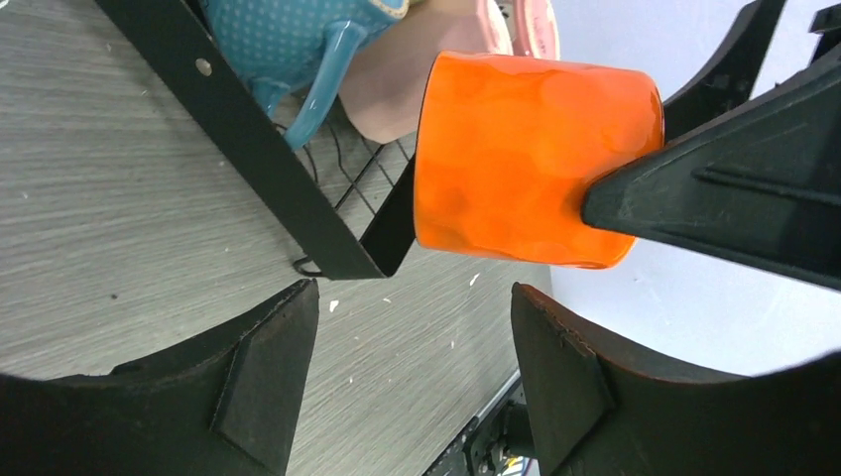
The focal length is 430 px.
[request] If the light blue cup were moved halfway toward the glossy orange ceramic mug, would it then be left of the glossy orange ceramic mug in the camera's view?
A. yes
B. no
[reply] A
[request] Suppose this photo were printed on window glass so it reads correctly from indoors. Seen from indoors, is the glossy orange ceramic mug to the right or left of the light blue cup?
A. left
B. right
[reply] B
